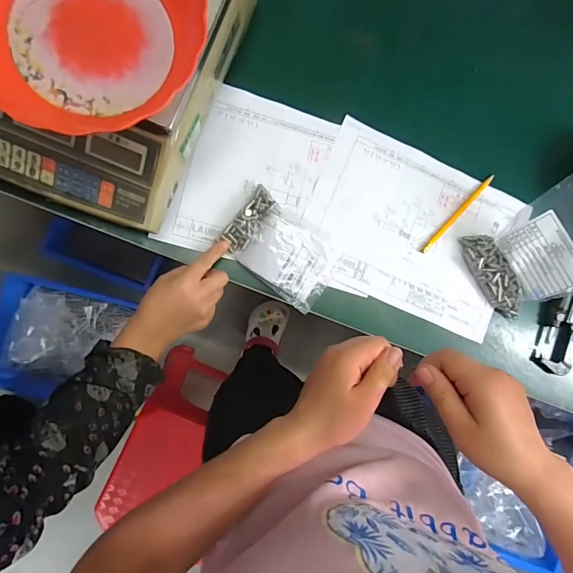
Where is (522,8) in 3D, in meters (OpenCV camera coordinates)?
(0.341, -0.400, 0.556)

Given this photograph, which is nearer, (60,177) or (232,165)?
(60,177)

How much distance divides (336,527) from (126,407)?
0.960 feet

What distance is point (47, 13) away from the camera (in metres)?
0.367

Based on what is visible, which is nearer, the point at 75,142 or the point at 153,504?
the point at 153,504

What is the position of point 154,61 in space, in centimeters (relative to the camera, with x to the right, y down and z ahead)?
(-12.7, -21.6, 38.0)

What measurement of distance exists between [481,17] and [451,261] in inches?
13.94

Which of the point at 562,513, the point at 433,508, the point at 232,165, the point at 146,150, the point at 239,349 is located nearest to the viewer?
the point at 562,513

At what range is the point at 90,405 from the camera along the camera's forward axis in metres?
0.403

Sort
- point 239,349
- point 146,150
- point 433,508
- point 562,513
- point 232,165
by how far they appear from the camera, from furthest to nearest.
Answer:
point 239,349 → point 232,165 → point 146,150 → point 433,508 → point 562,513

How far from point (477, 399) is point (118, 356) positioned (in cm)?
35.4

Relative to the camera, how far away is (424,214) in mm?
521

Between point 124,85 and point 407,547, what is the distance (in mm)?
434

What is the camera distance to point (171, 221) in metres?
0.489

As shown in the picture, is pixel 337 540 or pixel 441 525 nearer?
pixel 337 540

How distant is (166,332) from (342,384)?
0.777 ft

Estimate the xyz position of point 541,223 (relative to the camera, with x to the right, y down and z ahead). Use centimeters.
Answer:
(30.9, -7.6, 46.0)

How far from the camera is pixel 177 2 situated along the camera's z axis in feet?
1.193

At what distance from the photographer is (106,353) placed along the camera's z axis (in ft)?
1.395

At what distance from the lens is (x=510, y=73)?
1.922 feet

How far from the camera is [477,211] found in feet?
1.726

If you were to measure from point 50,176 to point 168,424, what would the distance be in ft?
1.696

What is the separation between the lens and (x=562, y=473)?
0.890 feet
